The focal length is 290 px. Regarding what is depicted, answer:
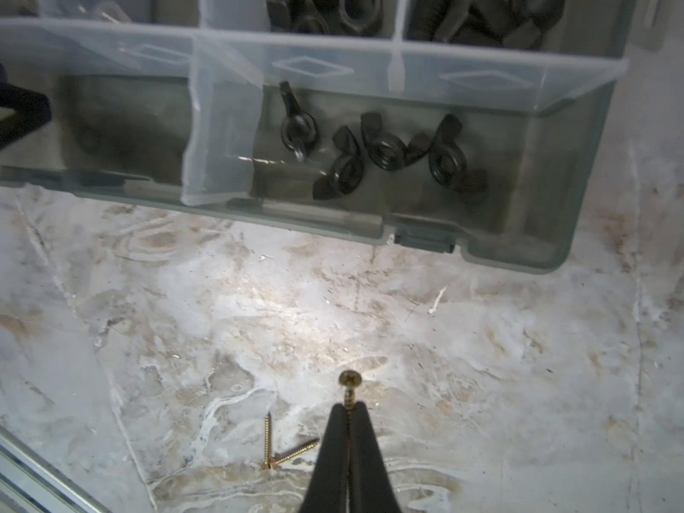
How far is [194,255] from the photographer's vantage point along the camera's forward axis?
0.637 ft

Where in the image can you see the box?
[499,248]

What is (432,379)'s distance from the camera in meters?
0.178

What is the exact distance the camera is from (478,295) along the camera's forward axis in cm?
16.4

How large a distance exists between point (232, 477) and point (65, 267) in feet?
0.630

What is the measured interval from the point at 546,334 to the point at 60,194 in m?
0.326

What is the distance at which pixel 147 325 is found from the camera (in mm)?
212

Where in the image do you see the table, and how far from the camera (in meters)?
[522,355], 0.165 meters

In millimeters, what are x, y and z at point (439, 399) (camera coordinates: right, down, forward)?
(62, 84, 180)

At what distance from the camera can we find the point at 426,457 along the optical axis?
0.189 m

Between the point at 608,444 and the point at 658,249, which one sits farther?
the point at 608,444

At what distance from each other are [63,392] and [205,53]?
280 millimetres

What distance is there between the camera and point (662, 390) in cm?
15.4

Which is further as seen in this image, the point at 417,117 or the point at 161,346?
the point at 161,346

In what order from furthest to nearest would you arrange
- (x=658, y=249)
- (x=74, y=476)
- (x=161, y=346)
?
(x=74, y=476) → (x=161, y=346) → (x=658, y=249)

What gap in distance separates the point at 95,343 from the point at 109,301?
0.123 feet

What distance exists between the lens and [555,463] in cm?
17.3

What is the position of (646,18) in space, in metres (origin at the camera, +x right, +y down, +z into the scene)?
(0.139, -0.101, 0.126)

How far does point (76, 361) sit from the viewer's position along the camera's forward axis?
232mm
